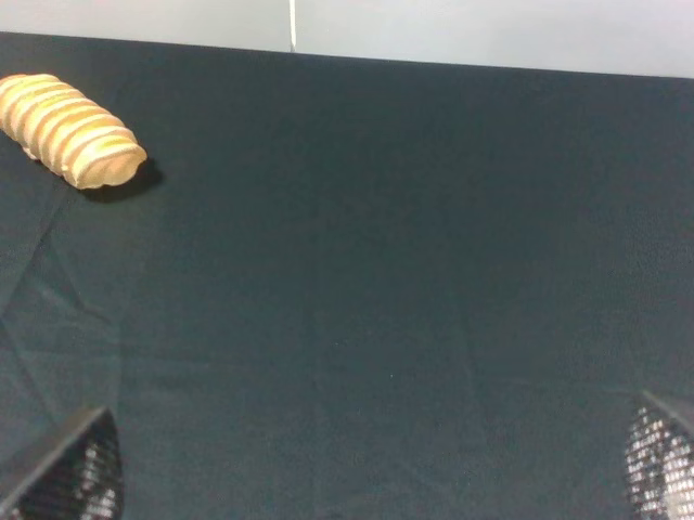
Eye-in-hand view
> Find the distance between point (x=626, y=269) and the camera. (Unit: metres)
0.475 m
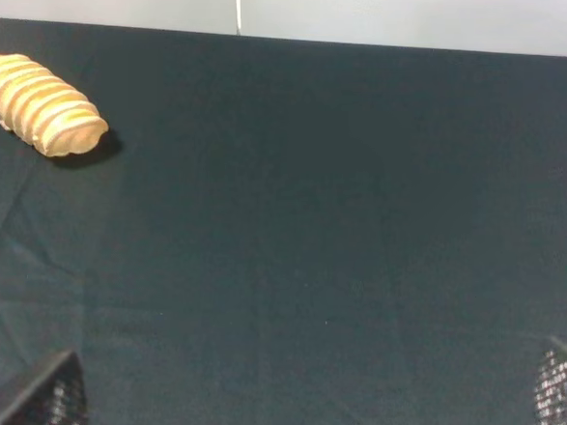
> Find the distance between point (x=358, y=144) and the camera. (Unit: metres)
0.530 m
